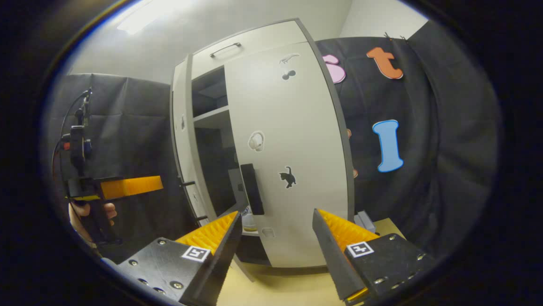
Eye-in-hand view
What is the depth value of the point at (360,107)? Use a full sentence.
The point at (360,107) lies at roughly 66.4 centimeters from the camera.
Say the depth of the point at (210,56). Use a full sentence.
The point at (210,56) lies at roughly 38.8 centimeters from the camera.
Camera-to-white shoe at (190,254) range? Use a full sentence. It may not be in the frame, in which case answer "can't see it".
can't see it
